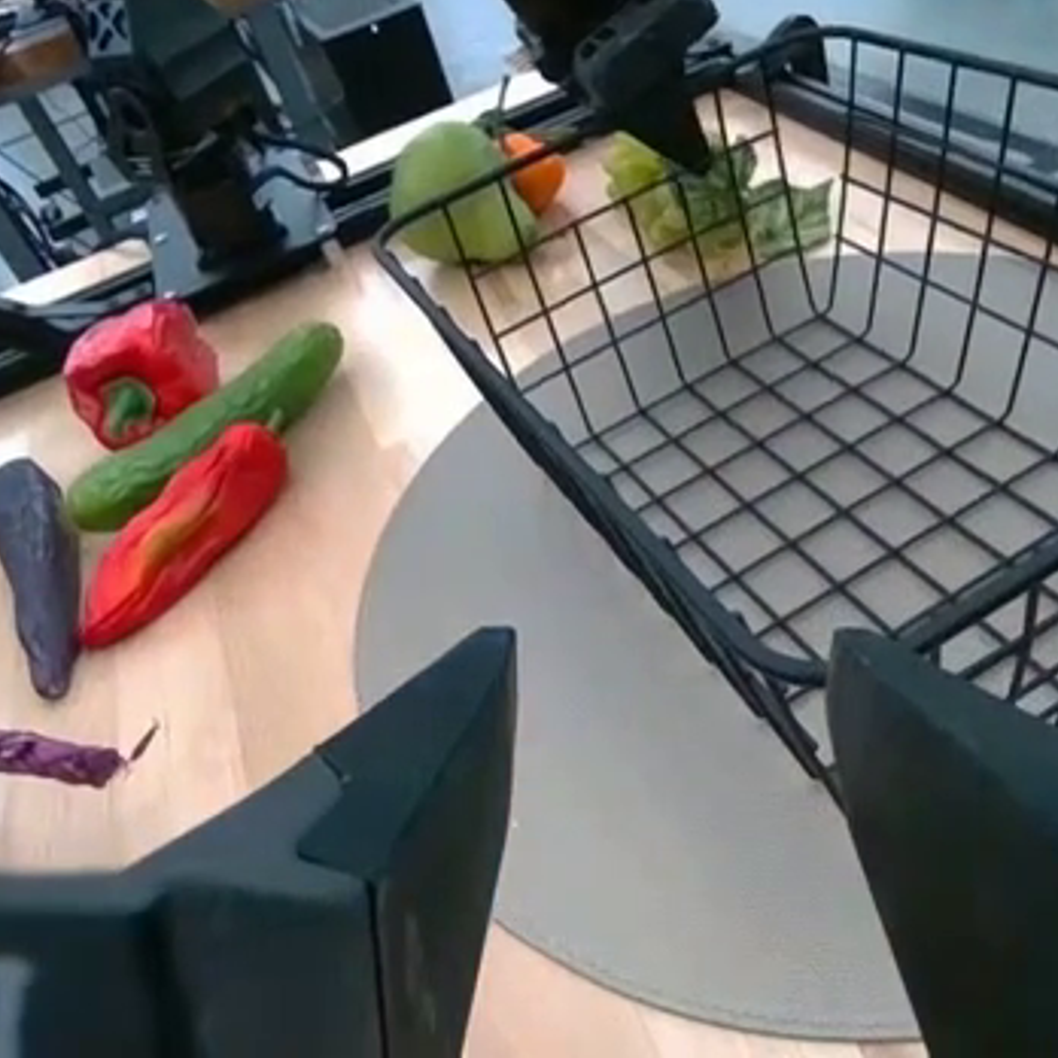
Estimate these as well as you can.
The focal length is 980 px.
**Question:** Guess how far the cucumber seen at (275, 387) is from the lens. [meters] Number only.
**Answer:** 0.499

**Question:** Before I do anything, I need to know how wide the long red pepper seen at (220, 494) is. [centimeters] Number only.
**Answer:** 3.8

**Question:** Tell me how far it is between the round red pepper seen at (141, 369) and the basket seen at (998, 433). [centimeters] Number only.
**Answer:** 41.5

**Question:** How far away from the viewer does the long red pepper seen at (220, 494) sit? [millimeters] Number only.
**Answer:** 443

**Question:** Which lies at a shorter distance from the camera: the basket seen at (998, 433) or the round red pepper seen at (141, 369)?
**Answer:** basket

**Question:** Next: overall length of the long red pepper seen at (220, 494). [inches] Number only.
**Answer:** 4.7

